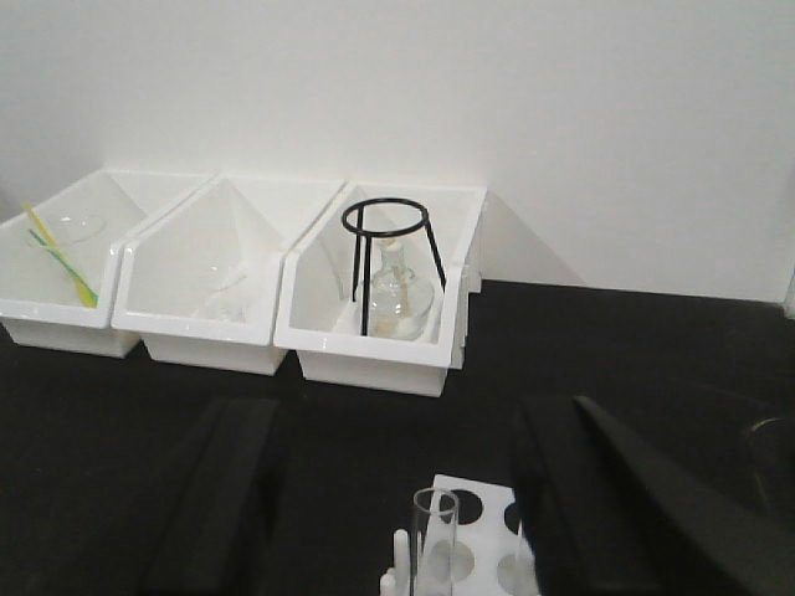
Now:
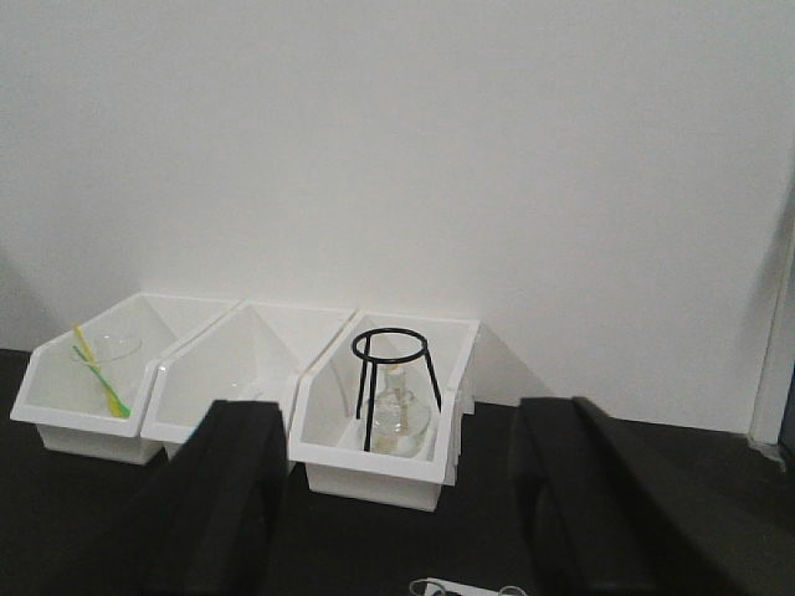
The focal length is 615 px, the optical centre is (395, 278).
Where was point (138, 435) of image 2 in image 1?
[109, 326]
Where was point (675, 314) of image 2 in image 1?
[713, 171]
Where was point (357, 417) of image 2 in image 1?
[353, 300]
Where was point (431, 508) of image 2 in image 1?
[437, 393]
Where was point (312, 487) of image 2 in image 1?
[306, 375]
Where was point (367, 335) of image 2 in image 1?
[358, 207]
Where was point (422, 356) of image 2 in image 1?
[423, 229]
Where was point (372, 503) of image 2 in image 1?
[371, 390]
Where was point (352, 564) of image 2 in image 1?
[351, 455]
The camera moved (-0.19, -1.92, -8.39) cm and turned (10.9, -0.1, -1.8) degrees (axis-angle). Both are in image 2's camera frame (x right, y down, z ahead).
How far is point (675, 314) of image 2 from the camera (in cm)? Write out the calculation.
Match in image 1: (713, 171)
Lens distortion: small
Without the rotation = (713, 171) rotated by (-10.9, 0.1, 1.8) degrees = (712, 299)
Disparity in x = 712 − 675 = 37 px
Pixels from centre = 712 − 395 = 317 px
Depth = (focal length × move right − pixels from centre × move ahead) / disparity = (615 × (-0.19) − 317 × (-8.39)) / 37 = (-116.85 − (-2659.63)) / 37 = 2542.78 / 37 = 68.7 cm
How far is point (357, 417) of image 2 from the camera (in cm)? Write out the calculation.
Match in image 1: (353, 300)
Lens distortion: small
Without the rotation = (353, 300) rotated by (-10.9, 0.1, 1.8) degrees = (350, 418)
Disparity in x = 350 − 357 = -7 px, too small to triangulate
Depth by eye ≈ 73.6 cm
